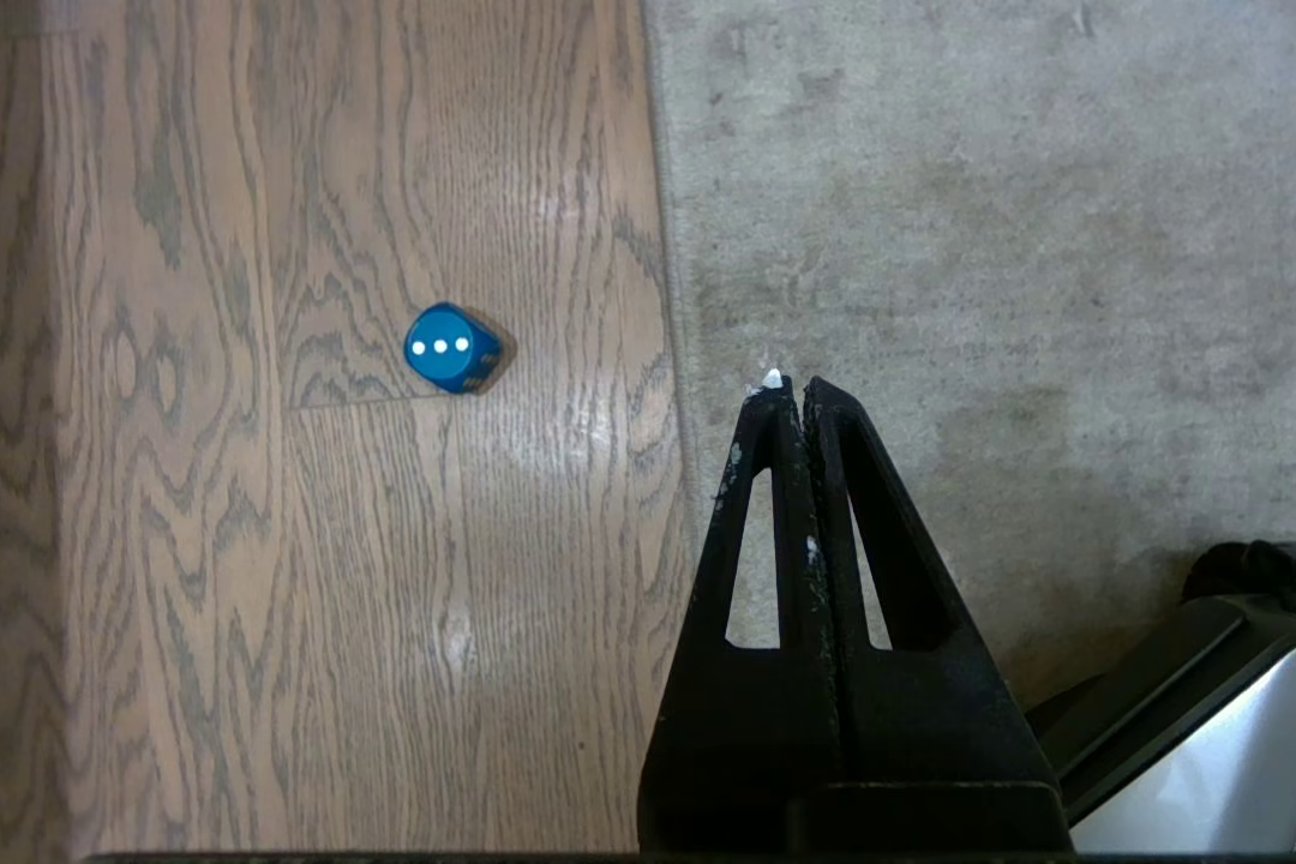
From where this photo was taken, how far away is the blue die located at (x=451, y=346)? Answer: 20.4 in
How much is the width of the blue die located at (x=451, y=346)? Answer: 2.3 in
